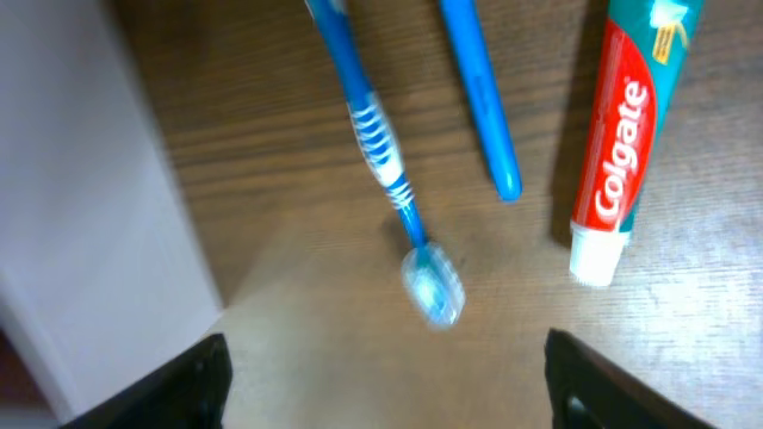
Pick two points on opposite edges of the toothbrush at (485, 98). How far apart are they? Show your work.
Real size ≈ 1.1 cm
Edge pixels: (470, 103), (498, 94)
Apparent size = √((498 − 470)² + (103 − 94)²) = 29 px
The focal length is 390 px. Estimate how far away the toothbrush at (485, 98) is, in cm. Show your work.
Depth = focal length × real size / apparent size = 390 × 1.1 / 29 = 14.8 cm
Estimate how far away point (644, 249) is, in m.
0.164
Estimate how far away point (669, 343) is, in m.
0.177
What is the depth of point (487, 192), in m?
0.172
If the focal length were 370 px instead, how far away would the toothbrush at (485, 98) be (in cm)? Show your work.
Depth = focal length × real size / apparent size = 370 × 1.1 / 29 = 14.0 cm
